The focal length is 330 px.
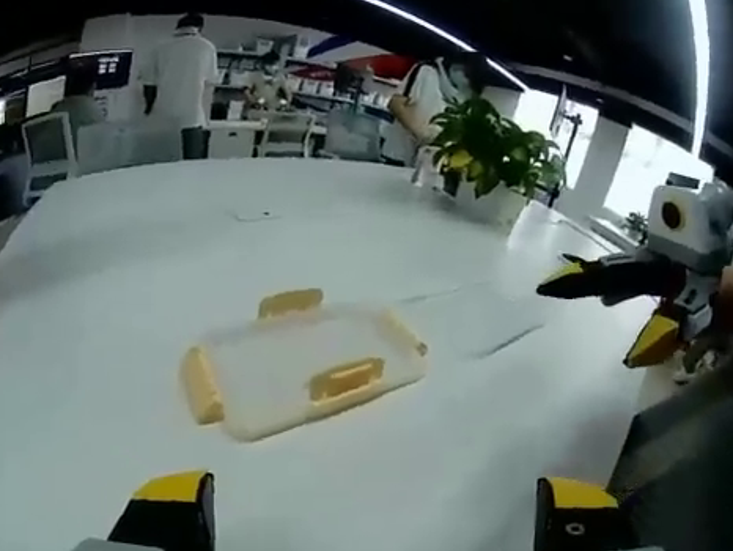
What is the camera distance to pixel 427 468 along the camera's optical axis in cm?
19.4

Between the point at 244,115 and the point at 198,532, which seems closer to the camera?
the point at 198,532

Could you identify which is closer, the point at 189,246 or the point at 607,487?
the point at 607,487

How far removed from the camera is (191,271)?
0.351 meters

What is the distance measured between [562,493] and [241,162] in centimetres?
107.2

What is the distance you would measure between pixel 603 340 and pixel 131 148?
150.8cm

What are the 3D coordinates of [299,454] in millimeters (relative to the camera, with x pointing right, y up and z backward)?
(-44, -112, -187)

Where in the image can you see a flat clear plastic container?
(302,370)

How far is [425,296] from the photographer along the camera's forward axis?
1.345 ft

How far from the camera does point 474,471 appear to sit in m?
0.195

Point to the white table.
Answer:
[69, 298]

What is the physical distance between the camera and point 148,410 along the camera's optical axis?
0.604 ft

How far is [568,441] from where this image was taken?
0.758 feet

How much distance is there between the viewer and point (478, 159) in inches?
30.28

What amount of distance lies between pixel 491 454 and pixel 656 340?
147mm

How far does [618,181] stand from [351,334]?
5.681 metres

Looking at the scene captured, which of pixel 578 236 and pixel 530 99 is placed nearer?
pixel 578 236

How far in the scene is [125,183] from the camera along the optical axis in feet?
2.122

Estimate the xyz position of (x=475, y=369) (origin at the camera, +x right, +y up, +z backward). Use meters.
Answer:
(0.105, -0.088, -0.299)

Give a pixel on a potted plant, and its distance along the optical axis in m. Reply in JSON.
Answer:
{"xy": [491, 166], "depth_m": 0.767}
